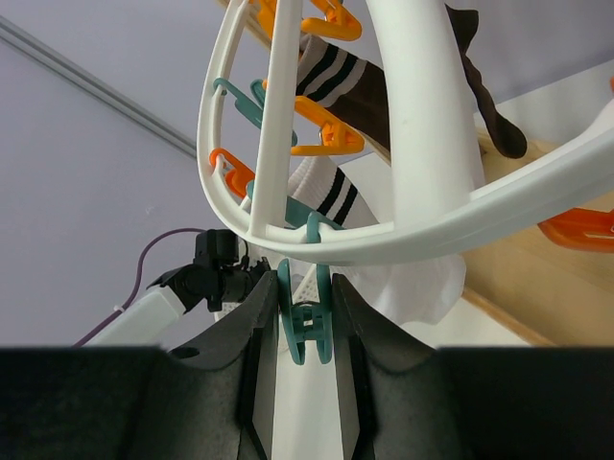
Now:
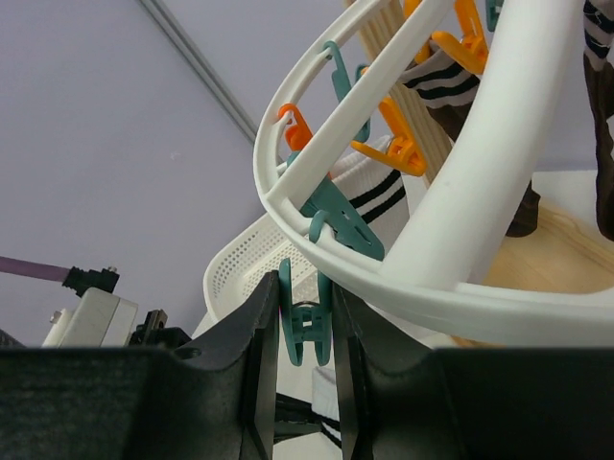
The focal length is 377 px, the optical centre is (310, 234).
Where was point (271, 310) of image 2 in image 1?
on the gripper
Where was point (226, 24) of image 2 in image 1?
[153, 71]
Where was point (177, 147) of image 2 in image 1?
[149, 200]
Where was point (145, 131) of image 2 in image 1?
[113, 196]
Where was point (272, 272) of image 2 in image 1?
on the gripper
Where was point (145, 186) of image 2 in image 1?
[130, 247]
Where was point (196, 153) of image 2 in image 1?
[168, 200]
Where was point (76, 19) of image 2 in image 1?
[13, 116]
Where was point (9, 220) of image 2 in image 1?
[12, 322]
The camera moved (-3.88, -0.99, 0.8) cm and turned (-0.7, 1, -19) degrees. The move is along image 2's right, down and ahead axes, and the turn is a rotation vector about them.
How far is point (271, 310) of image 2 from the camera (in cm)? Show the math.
Match in image 1: it moves with the camera, so can't triangulate
Depth by eye ≈ 11.2 cm
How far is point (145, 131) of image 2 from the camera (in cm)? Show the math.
Match in image 1: (113, 196)
Lens distortion: small
With the camera's turn undone = (113, 196) rotated by (0.7, -1, 19) degrees = (128, 127)
Shift in x = 128 - 145 = -17 px
Pixels from centre = 128 - 310 = -182 px
Depth = (focal length · move right - pixels from centre · move ahead) / shift = (377 · (-3.88) - (-182) · 0.8) / (-17) = (-1462.76 - (-145.6)) / (-17) = -1317.16 / (-17) = 77.5 cm
